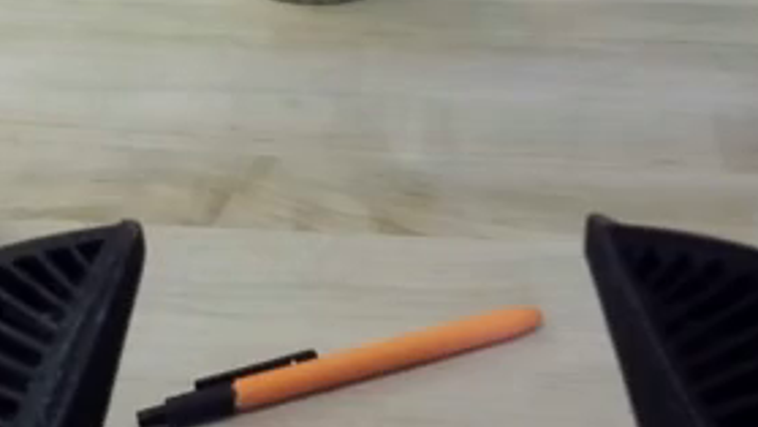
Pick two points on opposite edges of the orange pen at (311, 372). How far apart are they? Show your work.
True size ≈ 14.4 cm
Edge pixels: (140, 418), (539, 312)
Apparent size = √((539 − 140)² + (418 − 312)²) = 413 px
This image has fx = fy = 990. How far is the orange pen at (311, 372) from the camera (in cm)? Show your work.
Distance from the camera = focal length × true size / apparent size = 990 × 14.4 / 413 = 34.5 cm
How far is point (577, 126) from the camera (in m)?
0.451
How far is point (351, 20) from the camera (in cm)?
52.3
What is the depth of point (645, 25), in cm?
51.3
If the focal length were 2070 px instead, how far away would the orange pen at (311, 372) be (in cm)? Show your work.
Distance from the camera = focal length × true size / apparent size = 2070 × 14.4 / 413 = 72.2 cm
